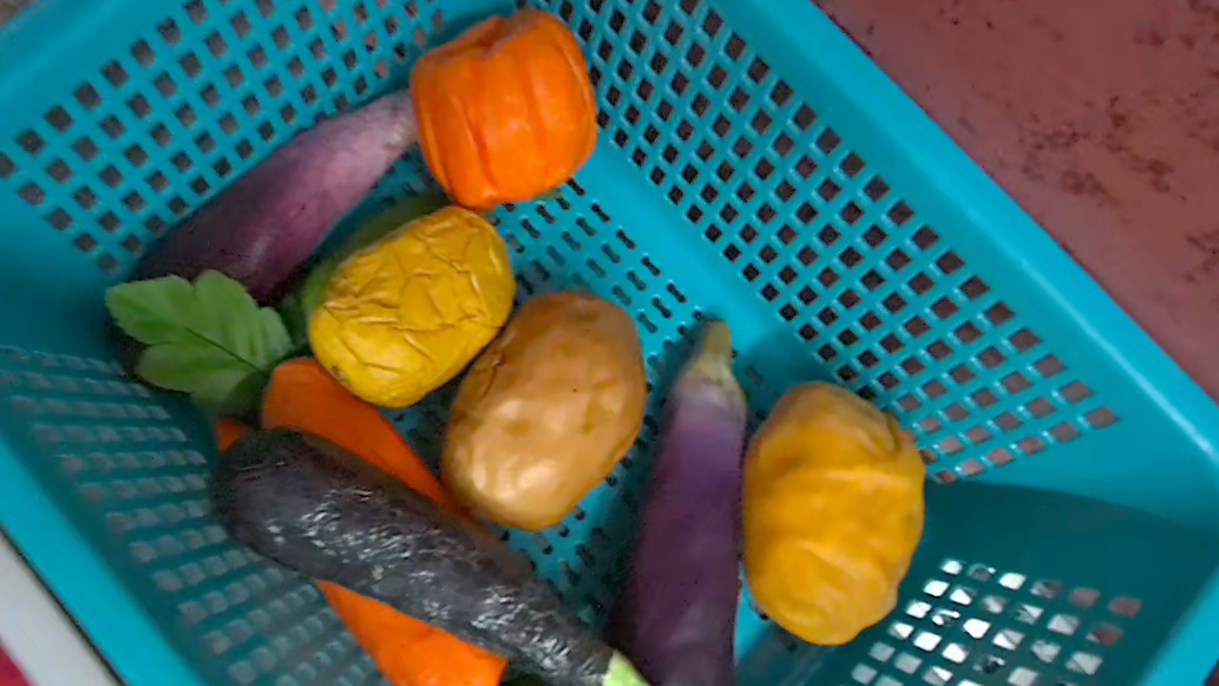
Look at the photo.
Q1. Horizontally, relative to the dark eggplant at (x=434, y=582), is the blue basket at (x=814, y=202) left or right in the picture?
A1. Right

Q2. The purple eggplant at (x=680, y=594) is where the dark eggplant at (x=434, y=582) has to end up. Which way does it move, left or right?
A2. Right

Q3. Say whether the dark eggplant at (x=434, y=582) appears up or down from the blue basket at (x=814, y=202) in the image.
A3. Down

